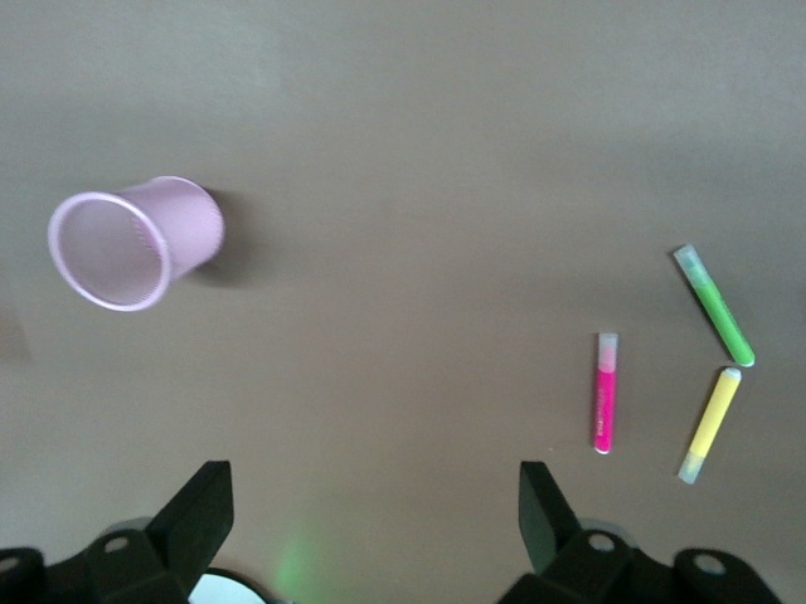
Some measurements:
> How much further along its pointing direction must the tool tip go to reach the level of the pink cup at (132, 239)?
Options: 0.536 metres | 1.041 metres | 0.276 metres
0.276 metres
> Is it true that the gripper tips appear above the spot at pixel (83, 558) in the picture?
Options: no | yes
yes
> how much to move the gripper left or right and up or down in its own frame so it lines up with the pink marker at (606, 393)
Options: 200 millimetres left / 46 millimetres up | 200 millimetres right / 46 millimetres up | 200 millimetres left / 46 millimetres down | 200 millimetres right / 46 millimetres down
200 millimetres right / 46 millimetres down
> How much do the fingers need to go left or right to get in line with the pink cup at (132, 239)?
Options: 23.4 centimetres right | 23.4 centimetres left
23.4 centimetres left
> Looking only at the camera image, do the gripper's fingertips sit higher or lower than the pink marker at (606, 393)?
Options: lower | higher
lower
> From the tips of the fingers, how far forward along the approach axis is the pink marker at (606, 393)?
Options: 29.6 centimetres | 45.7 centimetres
29.6 centimetres
